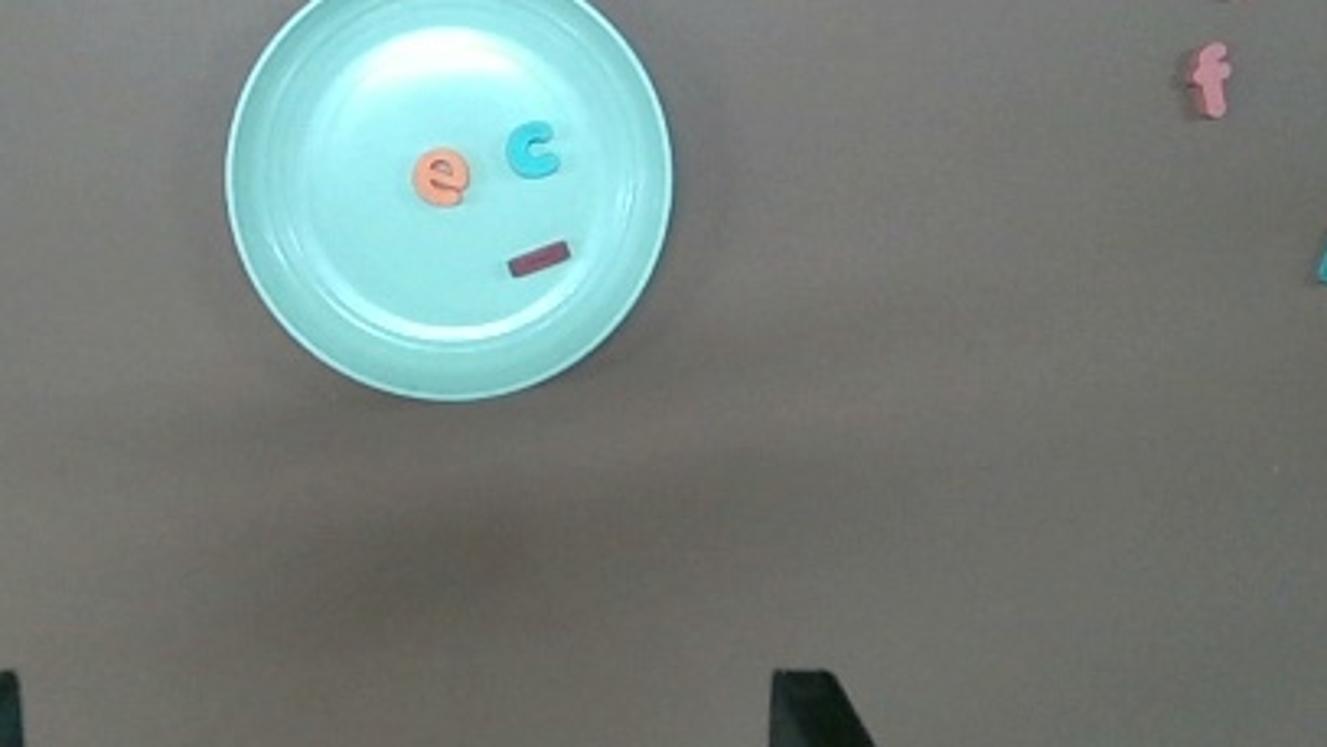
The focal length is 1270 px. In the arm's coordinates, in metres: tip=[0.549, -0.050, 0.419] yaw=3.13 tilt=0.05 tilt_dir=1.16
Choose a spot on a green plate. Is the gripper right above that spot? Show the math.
Green plate: at (458, 272)
Spot straight below the gripper: (475, 233)
Gap right in the image ≈ -0.009 m
Gap up in the image ≈ -0.018 m
Image right, in the arm's axes = (cos(yaw), sin(yaw)) = (cos(3.13), sin(3.13)) = (-1.000, 0.012)
Image up, in the arm's axes = (-sin(yaw), cos(yaw)) = (-0.012, -1.000)
Move = gap right · image right + gap up · image up = -0.009 · (-1.000, 0.012) + (-0.018) · (-0.012, -1.000) = (0.009, 0.018) m
Goal = tip + move = (0.549, -0.050) + (0.009, 0.018) = (0.558, -0.032) m
Distance to move = √(0.009² + 0.018²) = 0.02012 m
Lined up (within 0.02 m)? 0.02012 ≥ 0.02, so no
